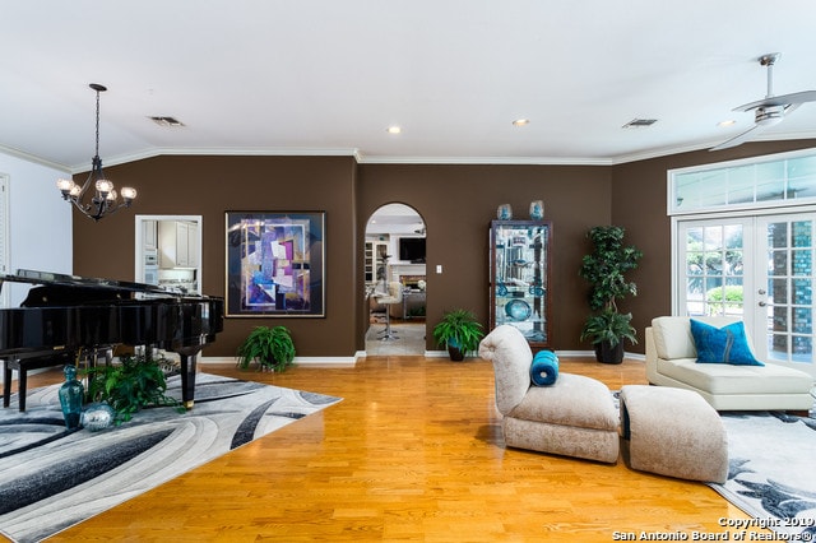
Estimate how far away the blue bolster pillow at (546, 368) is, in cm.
262.5
